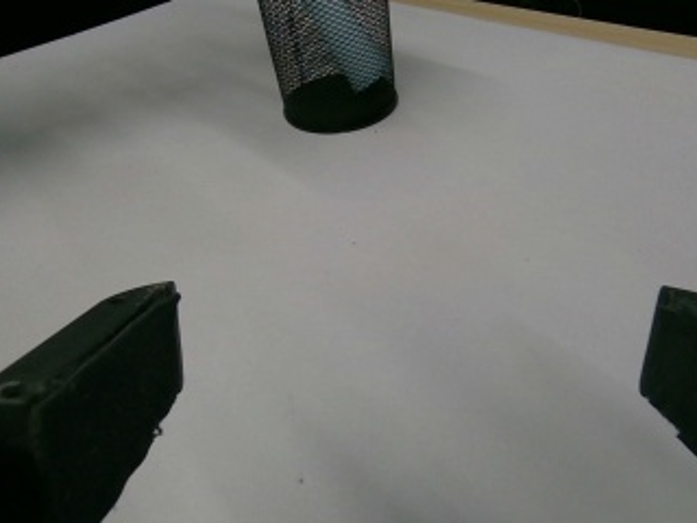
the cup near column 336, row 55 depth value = 11.3 inches
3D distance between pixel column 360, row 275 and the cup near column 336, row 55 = 5.8 inches
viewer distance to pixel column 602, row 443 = 5.9 inches
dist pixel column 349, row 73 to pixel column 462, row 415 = 8.7 inches
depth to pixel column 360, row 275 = 8.7 inches
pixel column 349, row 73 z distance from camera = 11.7 inches
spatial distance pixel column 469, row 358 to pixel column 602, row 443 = 2.0 inches
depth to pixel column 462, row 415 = 6.5 inches
